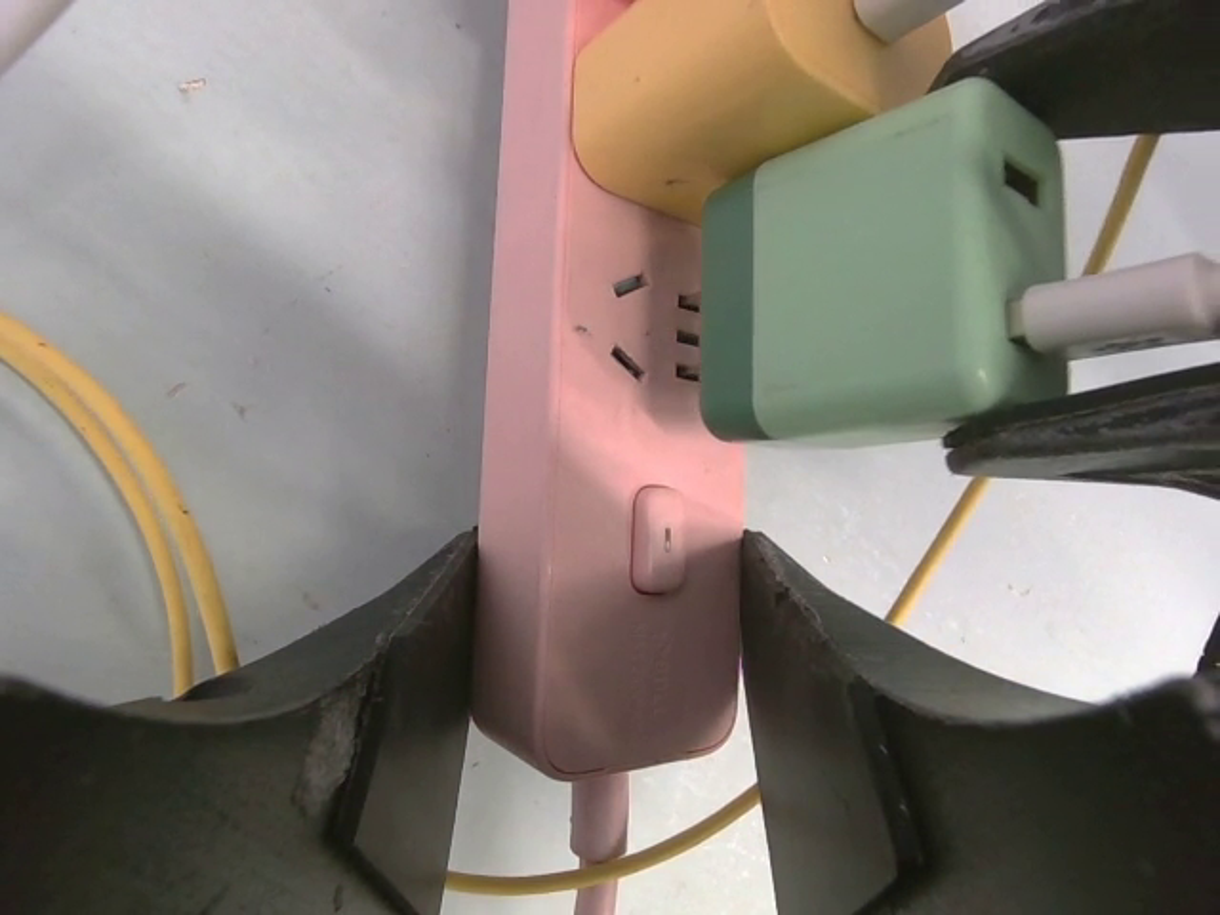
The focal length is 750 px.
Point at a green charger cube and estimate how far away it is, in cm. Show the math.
Location: (870, 256)
Endpoints: (704, 265), (1064, 260)
Apparent span = sqrt((1064 - 704)**2 + (265 - 260)**2) = 360 px
Real span ~ 4.8 cm
Depth = focal length * real span / apparent span = 750 * 4.8 / 360 = 10.0 cm
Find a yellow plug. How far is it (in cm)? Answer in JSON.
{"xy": [696, 90], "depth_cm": 10.3}
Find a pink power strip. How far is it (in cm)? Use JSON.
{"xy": [612, 504], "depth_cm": 12.3}
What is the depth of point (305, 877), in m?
0.069
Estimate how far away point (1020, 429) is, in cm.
8.3
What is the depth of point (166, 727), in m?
0.047
